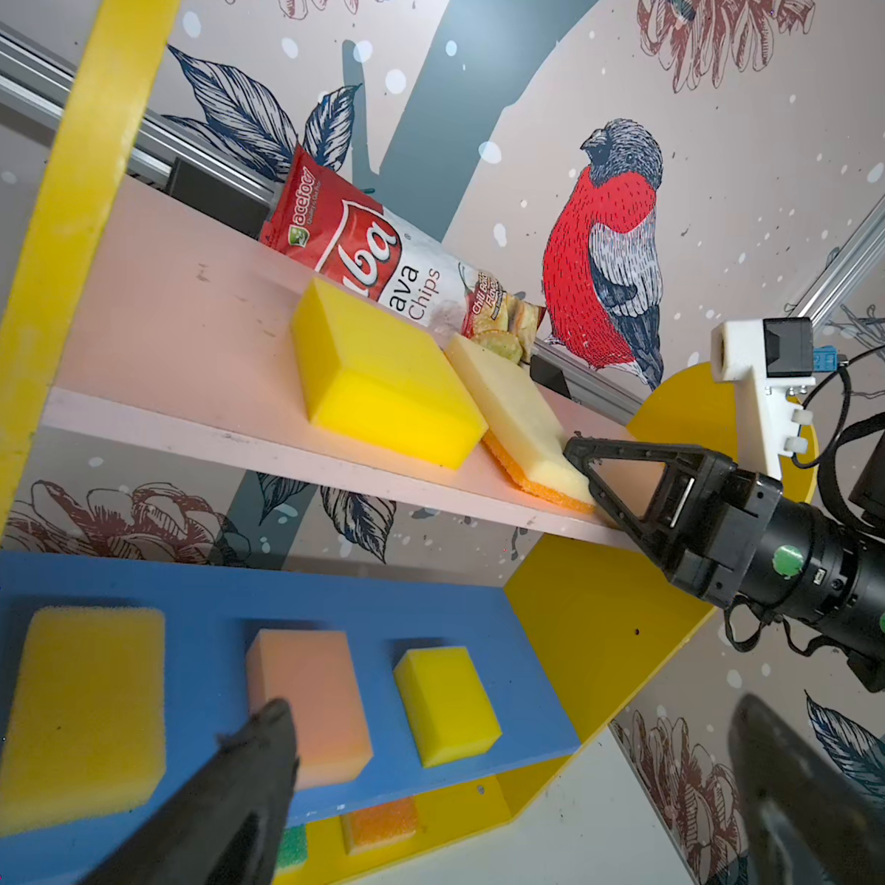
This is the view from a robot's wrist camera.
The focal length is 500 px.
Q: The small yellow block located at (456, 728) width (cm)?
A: I'd put it at 7.1 cm.
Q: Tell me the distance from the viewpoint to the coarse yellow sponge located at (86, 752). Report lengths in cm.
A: The depth is 27.0 cm.
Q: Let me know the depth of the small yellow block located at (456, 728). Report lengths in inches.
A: Looks like 16.4 in.
